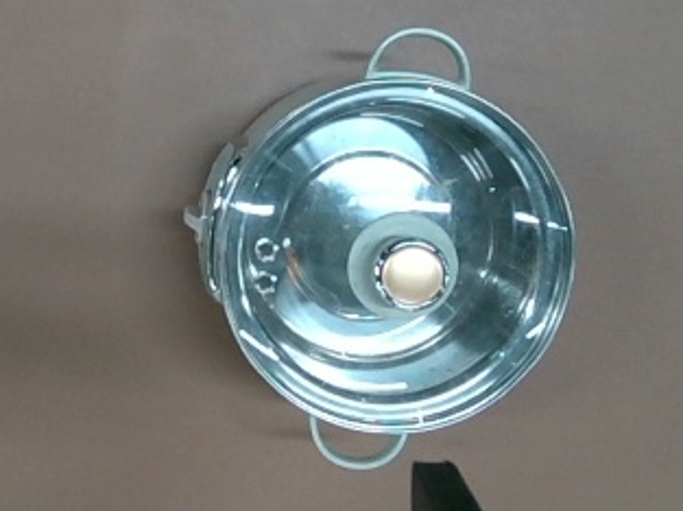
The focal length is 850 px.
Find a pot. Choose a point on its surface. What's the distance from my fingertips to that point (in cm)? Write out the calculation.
Where the fingertips would meet: at (163, 479), depth ≈ 16.4 cm
Pot: at (380, 228), depth ≈ 54.0 cm
Forward = object depth − fingertip depth = 54.0 − 16.4 = 37.6 cm
Right of the fingertips ≈ 11.4 cm
Down from the fingertips ≈ -2.4 cm
Distance = √(forward² + right² + down²) = √(37.6² + 11.4² + (-2.4)²) = 39.4 cm
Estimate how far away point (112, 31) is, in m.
0.687
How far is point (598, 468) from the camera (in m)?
0.711
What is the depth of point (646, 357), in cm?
70.5
